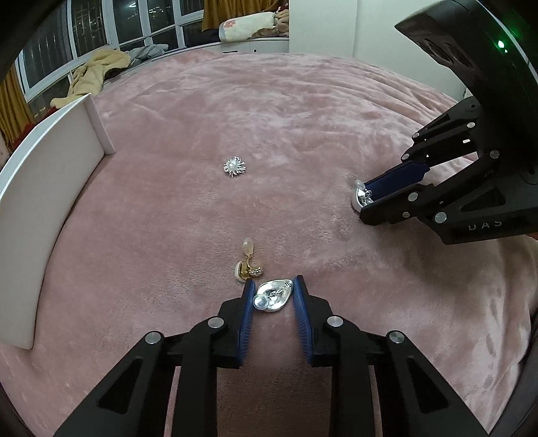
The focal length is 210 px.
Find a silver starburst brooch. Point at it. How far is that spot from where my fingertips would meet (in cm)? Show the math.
Where the fingertips would meet: pixel (270, 285), depth: about 13.1 cm
Silver starburst brooch: pixel (234, 165), depth: about 18.1 cm
Forward = object depth - fingertip depth = 18.1 - 13.1 = 5.0 cm
Right of the fingertips: about -3.3 cm
Down from the fingertips: about -9.5 cm
Total distance = sqrt(forward^2 + right^2 + down^2) = sqrt(5.0^2 + (-3.3)^2 + (-9.5)^2) = 11.2 cm
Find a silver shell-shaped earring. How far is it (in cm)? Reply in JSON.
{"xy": [274, 296], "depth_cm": 12.0}
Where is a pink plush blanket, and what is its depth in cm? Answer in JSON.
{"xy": [302, 118], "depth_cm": 23.0}
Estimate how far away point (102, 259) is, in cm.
12.9
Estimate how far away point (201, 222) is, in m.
0.15
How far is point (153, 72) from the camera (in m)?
0.39
